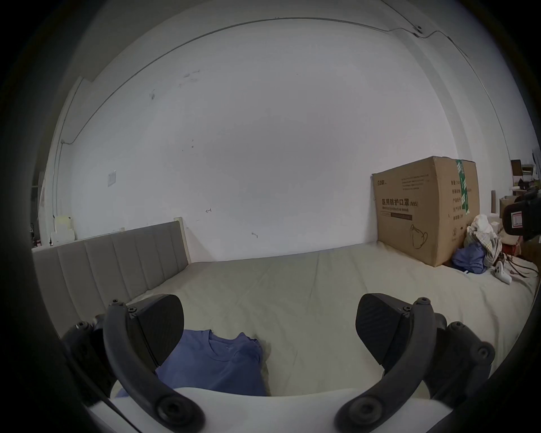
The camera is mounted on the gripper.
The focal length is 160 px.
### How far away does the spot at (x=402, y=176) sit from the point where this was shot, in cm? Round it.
67 centimetres

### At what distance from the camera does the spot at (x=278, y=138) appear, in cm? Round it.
106 centimetres

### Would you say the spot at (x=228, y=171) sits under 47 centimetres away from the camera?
Nope

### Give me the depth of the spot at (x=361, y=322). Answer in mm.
71 millimetres

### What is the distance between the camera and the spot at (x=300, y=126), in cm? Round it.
104 centimetres

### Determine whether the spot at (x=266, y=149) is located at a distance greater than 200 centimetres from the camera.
Nope

